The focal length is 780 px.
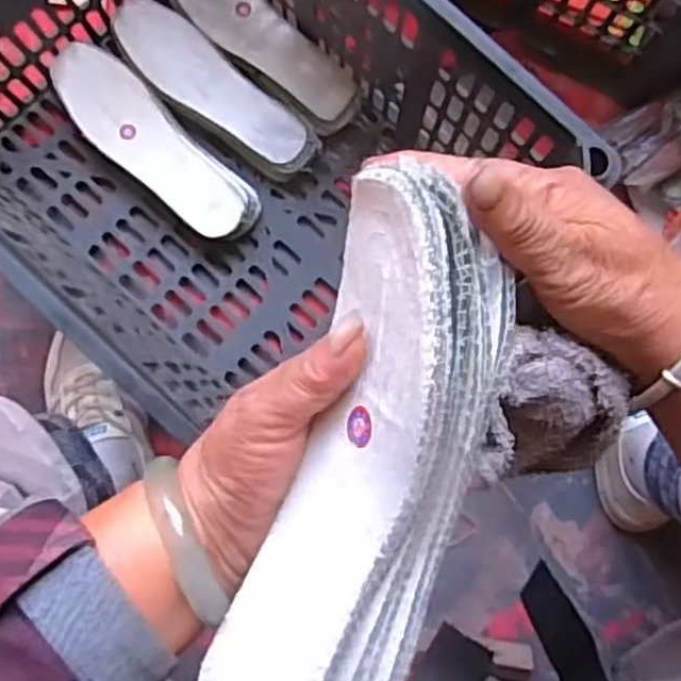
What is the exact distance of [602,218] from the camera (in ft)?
0.930

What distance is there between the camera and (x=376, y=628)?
30.6 cm

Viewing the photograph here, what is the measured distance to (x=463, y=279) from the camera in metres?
0.265

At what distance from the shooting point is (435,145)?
2.466 ft

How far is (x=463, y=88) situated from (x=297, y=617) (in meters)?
0.440

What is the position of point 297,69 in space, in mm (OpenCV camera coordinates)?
(-40, -271, 765)

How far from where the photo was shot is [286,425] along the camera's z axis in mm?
311

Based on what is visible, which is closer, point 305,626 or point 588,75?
point 305,626

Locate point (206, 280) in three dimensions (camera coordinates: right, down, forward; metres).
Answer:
(-0.130, -0.063, 0.799)

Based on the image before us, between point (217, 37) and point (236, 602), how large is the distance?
596 mm

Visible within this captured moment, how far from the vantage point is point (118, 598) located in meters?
0.317

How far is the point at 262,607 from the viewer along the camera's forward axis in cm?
33.0

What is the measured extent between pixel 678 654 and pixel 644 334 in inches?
8.91

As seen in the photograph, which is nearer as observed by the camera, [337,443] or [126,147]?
[337,443]

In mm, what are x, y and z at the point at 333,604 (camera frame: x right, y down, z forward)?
(-1, 97, 302)

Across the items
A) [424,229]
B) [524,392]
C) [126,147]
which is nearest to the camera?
[424,229]

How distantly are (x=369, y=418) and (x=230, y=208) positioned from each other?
50.0cm

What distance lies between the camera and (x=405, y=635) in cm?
30.7

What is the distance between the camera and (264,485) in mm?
320

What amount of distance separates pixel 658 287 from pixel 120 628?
0.240 metres

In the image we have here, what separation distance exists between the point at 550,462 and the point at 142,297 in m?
0.551

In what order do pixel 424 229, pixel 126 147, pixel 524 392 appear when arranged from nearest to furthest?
pixel 424 229 → pixel 524 392 → pixel 126 147

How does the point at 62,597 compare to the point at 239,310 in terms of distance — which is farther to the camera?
the point at 239,310
